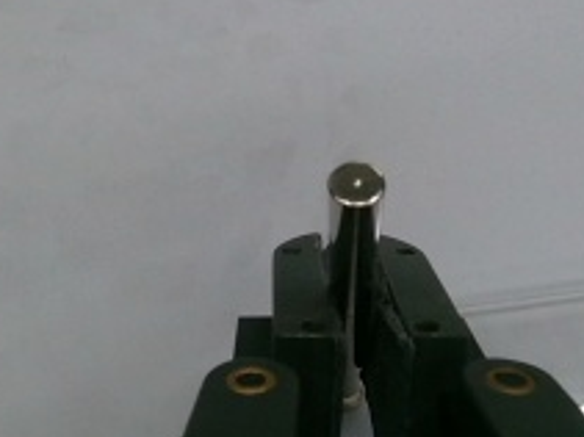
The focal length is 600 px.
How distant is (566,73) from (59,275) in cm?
14.4

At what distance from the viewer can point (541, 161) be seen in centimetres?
15.2

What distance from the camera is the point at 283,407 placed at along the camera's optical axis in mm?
66

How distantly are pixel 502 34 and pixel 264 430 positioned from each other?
6.03 inches

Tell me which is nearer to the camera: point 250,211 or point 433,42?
point 250,211

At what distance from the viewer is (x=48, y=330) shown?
0.441ft

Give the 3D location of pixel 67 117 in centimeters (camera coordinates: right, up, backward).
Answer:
(-6.4, 2.9, -17.2)

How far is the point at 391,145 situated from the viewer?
158 mm

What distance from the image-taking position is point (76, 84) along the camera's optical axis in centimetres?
18.0

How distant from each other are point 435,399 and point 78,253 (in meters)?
0.100

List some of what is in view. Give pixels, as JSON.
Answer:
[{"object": "small shiny metal cylinder", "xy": [352, 197]}]

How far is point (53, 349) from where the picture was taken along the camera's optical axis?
0.132 meters

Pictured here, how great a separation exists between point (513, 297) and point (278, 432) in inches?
3.38

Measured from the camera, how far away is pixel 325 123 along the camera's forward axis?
164 millimetres

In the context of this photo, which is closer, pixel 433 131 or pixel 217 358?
pixel 217 358

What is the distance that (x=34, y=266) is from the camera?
144 mm

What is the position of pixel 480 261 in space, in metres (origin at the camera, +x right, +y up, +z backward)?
(0.043, -0.010, -0.137)
